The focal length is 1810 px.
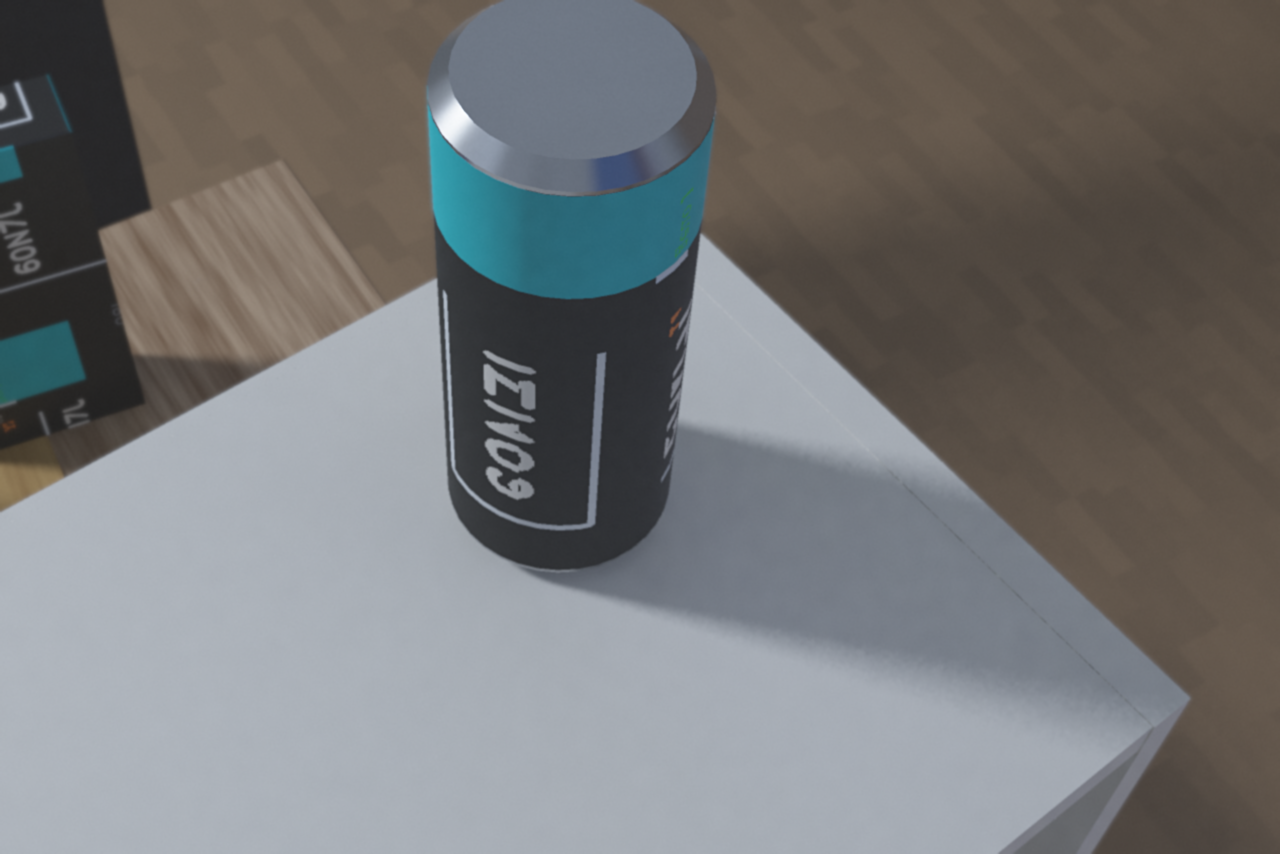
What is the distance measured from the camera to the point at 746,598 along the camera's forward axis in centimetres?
42.0

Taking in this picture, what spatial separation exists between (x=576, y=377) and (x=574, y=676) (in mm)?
81

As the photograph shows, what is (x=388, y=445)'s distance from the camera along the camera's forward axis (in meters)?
0.44

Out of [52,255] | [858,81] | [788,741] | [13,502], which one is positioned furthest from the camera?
[858,81]

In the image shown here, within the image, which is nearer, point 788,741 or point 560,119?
point 560,119

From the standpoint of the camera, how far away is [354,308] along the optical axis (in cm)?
96.2

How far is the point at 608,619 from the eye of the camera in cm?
41.4

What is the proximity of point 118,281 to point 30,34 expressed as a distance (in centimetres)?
43.0

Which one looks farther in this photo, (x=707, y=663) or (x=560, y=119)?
(x=707, y=663)

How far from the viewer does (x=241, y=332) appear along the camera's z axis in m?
0.95

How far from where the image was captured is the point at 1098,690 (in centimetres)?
41.1

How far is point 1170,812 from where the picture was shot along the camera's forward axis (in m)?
1.48

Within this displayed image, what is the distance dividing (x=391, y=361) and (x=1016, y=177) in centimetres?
154.1

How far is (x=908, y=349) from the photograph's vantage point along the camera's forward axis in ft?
5.77

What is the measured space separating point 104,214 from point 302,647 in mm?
1147

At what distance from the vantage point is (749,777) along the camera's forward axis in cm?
39.3

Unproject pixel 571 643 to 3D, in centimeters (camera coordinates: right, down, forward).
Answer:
(-1.6, 4.9, 41.0)

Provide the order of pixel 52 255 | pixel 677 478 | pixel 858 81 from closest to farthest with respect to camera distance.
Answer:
pixel 677 478 < pixel 52 255 < pixel 858 81

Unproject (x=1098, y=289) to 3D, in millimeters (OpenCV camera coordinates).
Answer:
(461, -138, 1818)

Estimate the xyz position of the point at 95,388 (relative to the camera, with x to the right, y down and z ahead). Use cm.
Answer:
(-26.8, -1.9, 88.8)

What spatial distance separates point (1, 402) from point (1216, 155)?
4.744 ft

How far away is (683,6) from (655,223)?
1.76 metres

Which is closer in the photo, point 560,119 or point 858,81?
point 560,119
